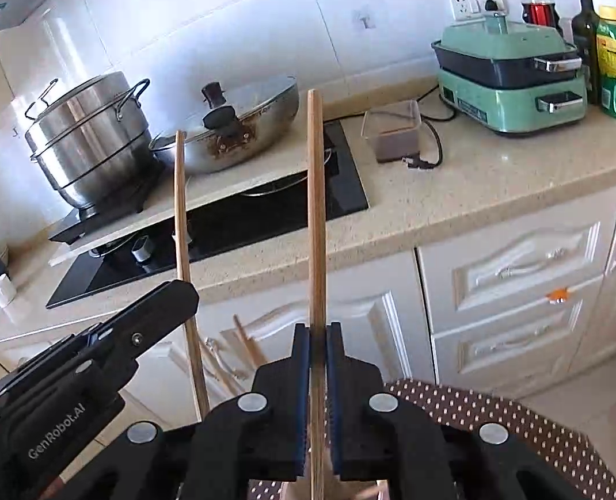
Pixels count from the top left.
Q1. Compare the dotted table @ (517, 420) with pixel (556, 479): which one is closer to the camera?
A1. Pixel (556, 479) is nearer.

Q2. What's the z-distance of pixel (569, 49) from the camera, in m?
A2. It's roughly 0.41m from the lens.

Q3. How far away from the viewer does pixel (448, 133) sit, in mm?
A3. 625mm from the camera.

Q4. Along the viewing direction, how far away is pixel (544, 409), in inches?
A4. The depth is 31in.

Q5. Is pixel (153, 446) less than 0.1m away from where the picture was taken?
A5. Yes.

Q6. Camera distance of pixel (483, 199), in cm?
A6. The depth is 45cm.

